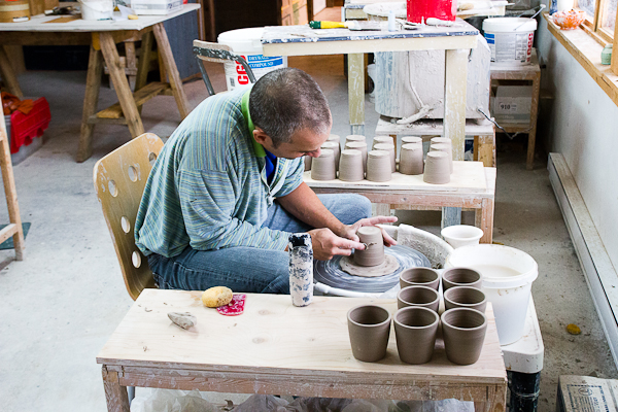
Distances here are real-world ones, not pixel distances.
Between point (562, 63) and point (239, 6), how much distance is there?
5.39m

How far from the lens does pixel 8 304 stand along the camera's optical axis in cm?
257

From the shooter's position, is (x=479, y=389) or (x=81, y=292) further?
(x=81, y=292)

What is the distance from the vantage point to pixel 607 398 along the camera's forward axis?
1.65 metres

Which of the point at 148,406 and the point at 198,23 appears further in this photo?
the point at 198,23

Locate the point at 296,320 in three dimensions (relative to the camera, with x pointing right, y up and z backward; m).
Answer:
(-0.03, -0.27, -1.39)

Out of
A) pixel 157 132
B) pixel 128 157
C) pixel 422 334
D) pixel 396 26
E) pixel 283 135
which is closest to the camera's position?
pixel 422 334

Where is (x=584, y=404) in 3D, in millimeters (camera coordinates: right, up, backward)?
(765, -550, -1618)

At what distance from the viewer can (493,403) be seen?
1.19m

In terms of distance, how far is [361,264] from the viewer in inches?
71.4

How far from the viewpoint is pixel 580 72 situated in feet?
10.8

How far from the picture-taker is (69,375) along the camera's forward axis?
2.11 metres

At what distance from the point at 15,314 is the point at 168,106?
11.9ft

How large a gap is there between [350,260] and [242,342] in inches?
24.5

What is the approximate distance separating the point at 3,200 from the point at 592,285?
333cm

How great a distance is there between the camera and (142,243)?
174 cm

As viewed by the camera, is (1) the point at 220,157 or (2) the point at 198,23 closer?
(1) the point at 220,157

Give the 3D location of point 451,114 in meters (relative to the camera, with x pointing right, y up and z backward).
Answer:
(0.61, 0.39, -2.50)

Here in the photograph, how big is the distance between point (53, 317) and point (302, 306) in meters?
1.50

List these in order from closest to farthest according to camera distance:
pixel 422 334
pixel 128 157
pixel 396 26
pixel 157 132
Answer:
pixel 422 334, pixel 128 157, pixel 396 26, pixel 157 132

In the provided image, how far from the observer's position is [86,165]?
4.28 m

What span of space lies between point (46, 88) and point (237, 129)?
5760mm

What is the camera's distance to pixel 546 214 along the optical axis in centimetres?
328
